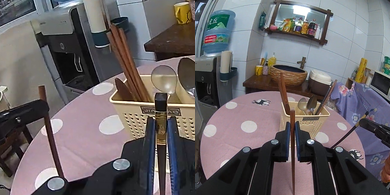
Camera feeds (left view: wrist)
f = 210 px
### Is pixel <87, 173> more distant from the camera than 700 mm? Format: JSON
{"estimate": false}

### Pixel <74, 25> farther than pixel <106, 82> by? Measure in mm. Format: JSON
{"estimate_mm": 151}

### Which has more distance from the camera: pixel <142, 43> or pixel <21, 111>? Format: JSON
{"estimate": "pixel <142, 43>"}

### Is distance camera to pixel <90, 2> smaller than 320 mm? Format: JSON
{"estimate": false}

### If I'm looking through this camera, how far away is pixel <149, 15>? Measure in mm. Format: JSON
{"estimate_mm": 905}

